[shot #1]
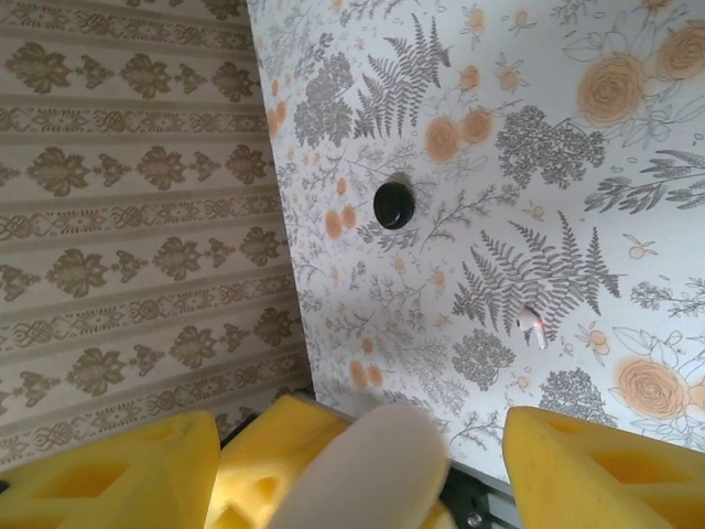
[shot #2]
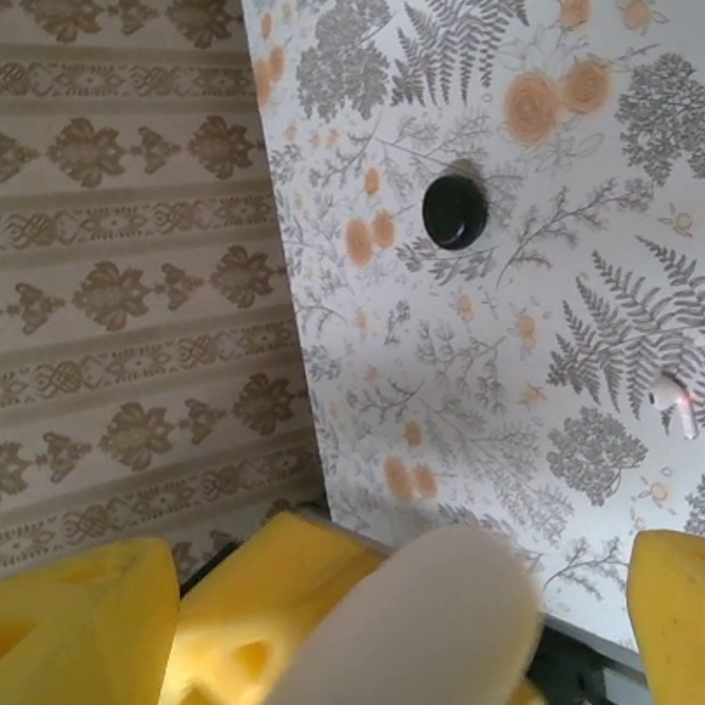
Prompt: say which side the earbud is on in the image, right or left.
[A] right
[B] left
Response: A

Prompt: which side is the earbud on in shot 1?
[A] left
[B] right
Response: B

